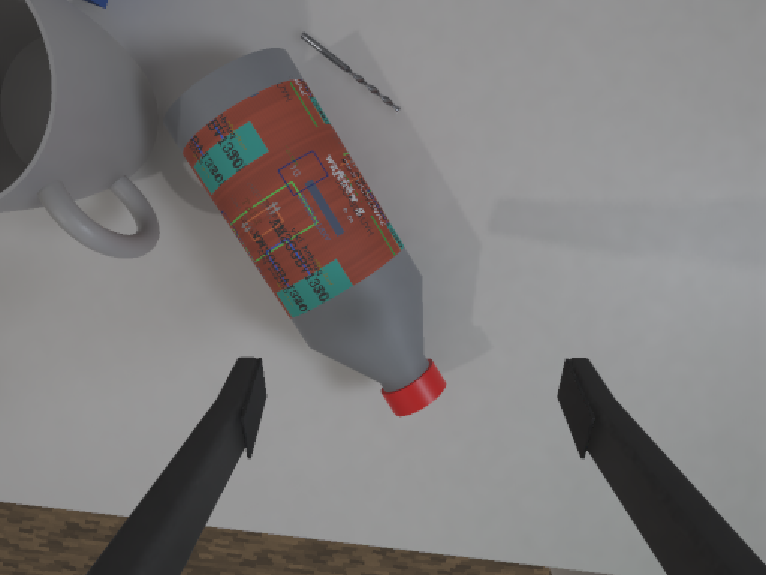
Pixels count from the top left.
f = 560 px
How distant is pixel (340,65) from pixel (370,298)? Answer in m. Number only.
0.123
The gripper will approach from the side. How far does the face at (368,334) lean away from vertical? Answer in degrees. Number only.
61
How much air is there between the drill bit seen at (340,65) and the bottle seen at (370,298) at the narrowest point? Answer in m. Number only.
0.021
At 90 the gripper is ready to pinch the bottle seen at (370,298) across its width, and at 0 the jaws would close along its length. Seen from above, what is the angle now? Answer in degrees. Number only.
58
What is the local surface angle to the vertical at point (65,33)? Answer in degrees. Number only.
1
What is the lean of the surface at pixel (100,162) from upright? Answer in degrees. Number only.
3
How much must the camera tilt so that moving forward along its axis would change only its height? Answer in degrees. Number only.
10
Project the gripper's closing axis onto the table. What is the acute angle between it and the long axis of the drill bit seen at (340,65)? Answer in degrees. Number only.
36
